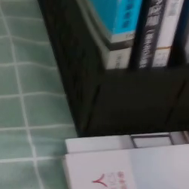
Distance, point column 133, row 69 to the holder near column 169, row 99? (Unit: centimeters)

6 centimeters

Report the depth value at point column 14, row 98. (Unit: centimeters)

47 centimeters

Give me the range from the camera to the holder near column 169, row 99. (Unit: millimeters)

433 millimeters

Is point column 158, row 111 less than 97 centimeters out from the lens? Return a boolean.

true

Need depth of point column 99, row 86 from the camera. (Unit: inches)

16 inches

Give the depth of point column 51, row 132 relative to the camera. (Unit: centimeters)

45 centimeters

